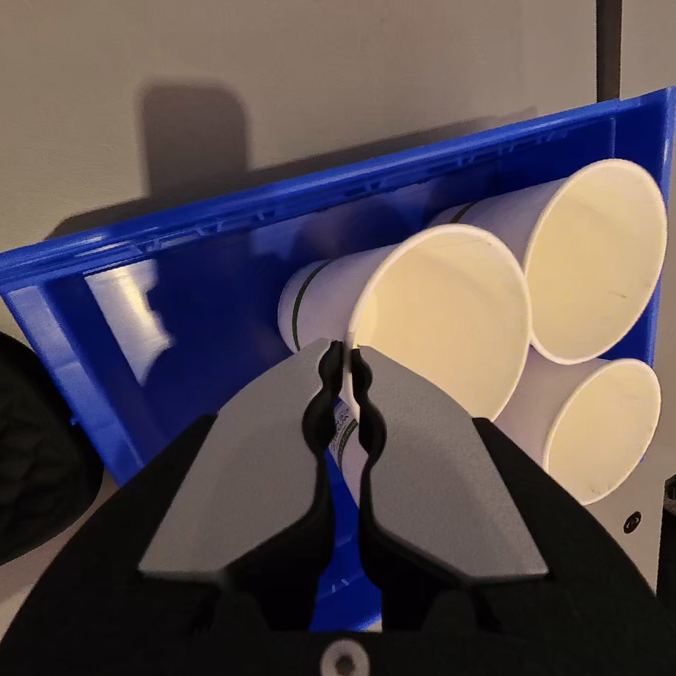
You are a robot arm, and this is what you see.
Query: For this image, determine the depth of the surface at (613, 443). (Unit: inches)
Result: 9 in
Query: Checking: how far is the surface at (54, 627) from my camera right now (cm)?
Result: 5 cm
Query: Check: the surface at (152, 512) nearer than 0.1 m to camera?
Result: yep
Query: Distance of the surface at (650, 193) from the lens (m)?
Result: 0.19 m
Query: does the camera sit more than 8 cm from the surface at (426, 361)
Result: yep
